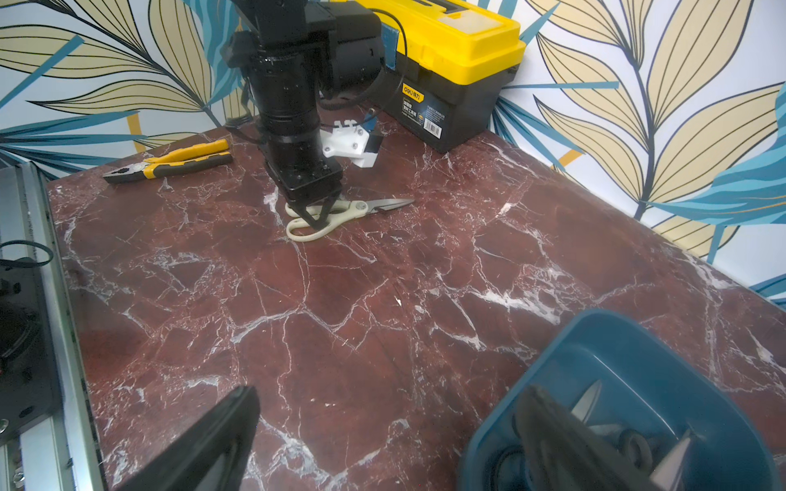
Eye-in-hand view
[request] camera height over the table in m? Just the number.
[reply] 0.312
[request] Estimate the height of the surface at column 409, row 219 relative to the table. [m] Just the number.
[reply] 0.000
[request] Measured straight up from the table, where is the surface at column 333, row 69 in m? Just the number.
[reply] 0.202
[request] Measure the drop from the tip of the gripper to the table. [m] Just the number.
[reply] 0.206
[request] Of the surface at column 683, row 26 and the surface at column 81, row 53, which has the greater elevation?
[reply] surface at column 683, row 26
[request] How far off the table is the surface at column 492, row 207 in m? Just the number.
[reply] 0.000
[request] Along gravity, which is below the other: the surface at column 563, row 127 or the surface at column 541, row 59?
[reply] surface at column 563, row 127
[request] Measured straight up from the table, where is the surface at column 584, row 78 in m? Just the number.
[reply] 0.132
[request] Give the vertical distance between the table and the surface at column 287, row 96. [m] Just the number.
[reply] 0.186
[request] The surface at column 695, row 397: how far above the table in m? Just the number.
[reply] 0.051
